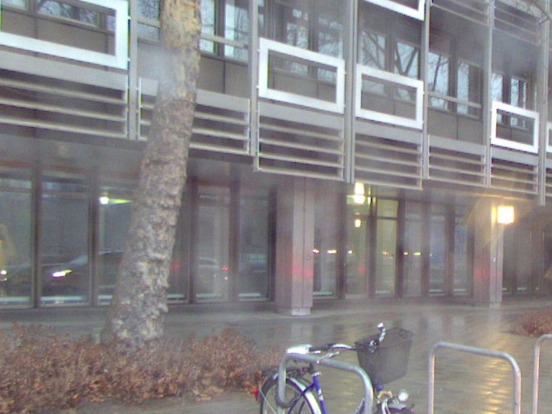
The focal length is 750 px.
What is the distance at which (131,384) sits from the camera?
702cm

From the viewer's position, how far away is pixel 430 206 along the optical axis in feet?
78.3

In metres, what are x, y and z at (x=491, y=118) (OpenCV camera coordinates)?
(5.62, -2.22, 19.19)

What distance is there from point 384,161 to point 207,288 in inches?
223

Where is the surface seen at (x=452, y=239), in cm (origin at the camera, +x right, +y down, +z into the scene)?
(595, 103, 2467)

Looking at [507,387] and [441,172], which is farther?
[441,172]

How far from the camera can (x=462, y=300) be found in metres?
22.8

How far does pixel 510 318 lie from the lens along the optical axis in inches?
679

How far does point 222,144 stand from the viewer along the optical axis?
14229 mm

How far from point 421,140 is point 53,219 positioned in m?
15.7

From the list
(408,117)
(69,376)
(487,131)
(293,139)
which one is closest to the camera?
(69,376)

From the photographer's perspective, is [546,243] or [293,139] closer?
[293,139]

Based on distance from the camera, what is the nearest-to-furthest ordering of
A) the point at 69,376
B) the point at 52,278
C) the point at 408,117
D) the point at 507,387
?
the point at 69,376 < the point at 507,387 < the point at 408,117 < the point at 52,278

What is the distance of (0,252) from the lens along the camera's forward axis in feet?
108

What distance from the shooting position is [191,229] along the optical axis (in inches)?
732

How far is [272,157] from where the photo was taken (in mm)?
16111

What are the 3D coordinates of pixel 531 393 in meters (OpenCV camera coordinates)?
(2.92, 2.04, 8.16)

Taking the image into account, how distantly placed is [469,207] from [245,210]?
28.8 feet

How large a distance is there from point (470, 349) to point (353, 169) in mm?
5535

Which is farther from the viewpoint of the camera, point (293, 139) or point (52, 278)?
point (52, 278)

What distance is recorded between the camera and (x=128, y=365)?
23.9 ft

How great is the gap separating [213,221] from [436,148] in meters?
6.11

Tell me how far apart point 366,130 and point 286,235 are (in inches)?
116
